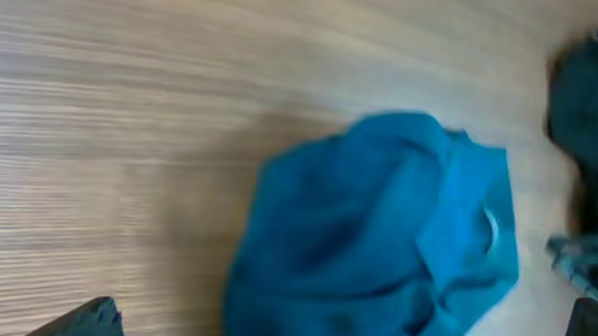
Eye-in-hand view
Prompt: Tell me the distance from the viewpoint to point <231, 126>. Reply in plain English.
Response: It's 32.6 cm away.

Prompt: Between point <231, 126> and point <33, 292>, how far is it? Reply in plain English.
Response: About 15.0 cm apart.

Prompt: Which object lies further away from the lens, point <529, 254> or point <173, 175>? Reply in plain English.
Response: The more distant is point <529, 254>.

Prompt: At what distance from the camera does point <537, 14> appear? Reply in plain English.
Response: Depth: 50.2 cm.

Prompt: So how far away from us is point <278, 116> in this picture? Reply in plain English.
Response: It's roughly 34.3 cm from the lens.

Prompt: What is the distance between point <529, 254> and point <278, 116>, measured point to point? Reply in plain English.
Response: Approximately 33.7 cm.

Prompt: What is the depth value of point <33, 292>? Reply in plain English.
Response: About 27.1 cm.

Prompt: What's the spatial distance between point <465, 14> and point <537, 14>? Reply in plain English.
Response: My estimate is 12.9 cm.

